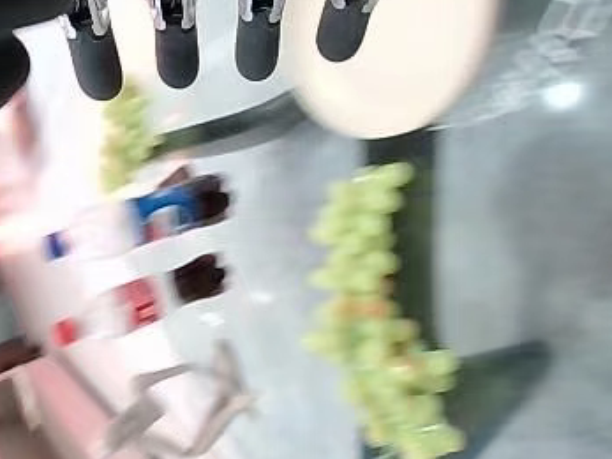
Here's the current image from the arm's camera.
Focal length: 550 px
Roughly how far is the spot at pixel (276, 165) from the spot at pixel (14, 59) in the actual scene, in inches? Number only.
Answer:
20.9
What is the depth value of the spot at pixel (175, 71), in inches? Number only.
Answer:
6.7
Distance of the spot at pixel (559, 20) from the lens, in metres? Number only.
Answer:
0.367
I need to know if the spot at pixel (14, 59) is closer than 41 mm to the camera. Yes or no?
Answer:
No.
